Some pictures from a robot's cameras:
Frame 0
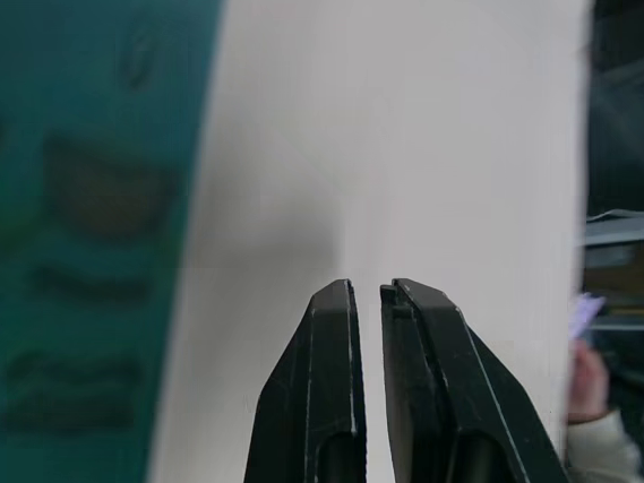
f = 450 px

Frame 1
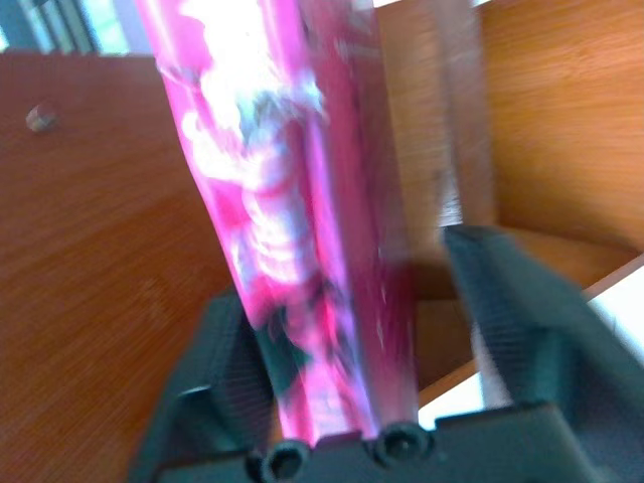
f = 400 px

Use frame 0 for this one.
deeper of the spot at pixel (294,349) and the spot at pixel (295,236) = The spot at pixel (295,236).
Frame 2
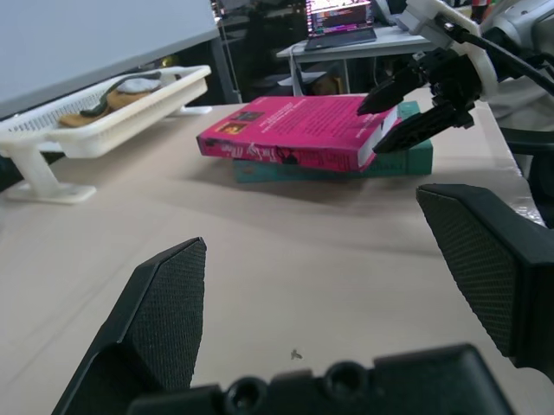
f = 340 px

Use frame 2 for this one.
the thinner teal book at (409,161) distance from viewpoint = 37.7cm.
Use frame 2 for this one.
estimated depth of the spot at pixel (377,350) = 21.9cm.
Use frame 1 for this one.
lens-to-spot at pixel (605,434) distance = 6.2cm.
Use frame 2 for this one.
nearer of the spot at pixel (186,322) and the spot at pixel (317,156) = The spot at pixel (186,322).
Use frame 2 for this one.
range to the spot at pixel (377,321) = 23.7cm.
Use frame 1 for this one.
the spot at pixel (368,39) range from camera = 13.3cm.
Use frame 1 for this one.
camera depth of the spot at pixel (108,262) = 15.4cm.
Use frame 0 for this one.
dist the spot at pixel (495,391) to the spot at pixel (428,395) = 0.9cm.
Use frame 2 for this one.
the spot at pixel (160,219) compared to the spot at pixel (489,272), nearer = The spot at pixel (489,272).
